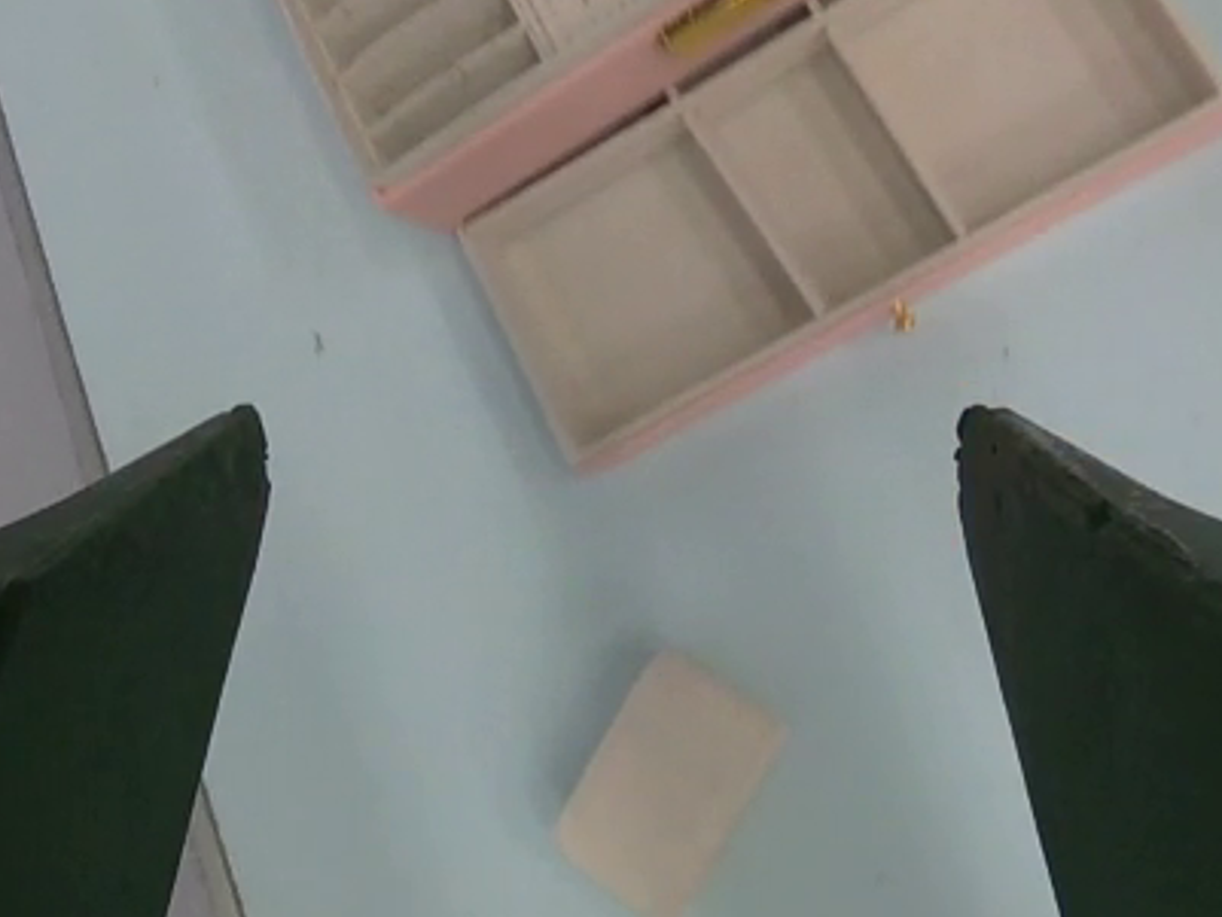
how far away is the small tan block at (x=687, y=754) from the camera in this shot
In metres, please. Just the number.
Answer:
0.354
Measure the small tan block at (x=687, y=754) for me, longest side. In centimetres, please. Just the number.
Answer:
6.8
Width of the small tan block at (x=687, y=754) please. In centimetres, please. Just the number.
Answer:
4.5
